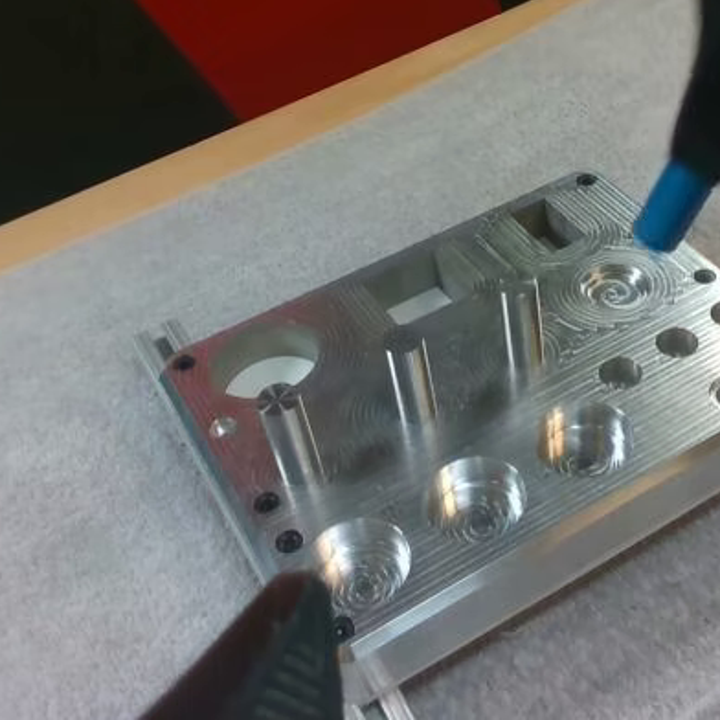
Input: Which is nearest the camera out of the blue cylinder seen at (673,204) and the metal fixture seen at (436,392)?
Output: The blue cylinder
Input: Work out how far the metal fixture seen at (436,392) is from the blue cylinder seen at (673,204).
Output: 186 mm
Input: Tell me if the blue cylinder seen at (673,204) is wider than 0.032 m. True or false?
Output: False
